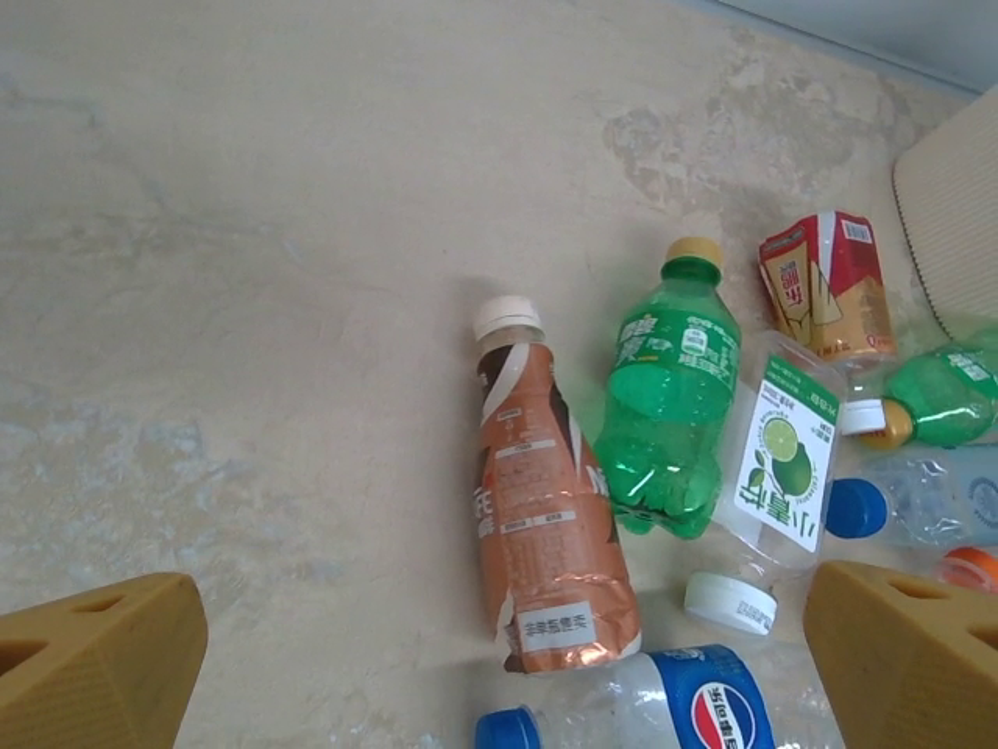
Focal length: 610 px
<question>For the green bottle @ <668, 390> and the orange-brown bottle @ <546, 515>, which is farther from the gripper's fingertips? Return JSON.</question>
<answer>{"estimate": "green bottle"}</answer>
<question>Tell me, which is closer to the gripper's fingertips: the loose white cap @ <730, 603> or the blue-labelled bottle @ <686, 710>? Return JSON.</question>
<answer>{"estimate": "blue-labelled bottle"}</answer>
